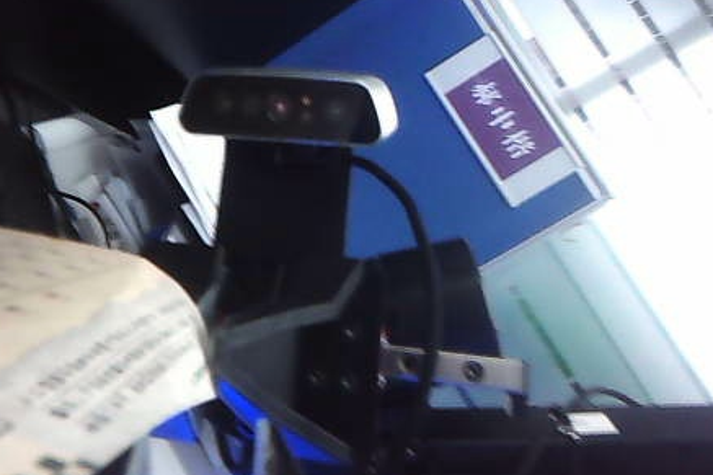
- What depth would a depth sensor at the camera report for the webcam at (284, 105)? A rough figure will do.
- 26 cm.
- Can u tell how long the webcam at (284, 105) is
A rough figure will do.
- 8 cm.
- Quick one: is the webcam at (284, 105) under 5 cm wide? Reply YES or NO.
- YES.
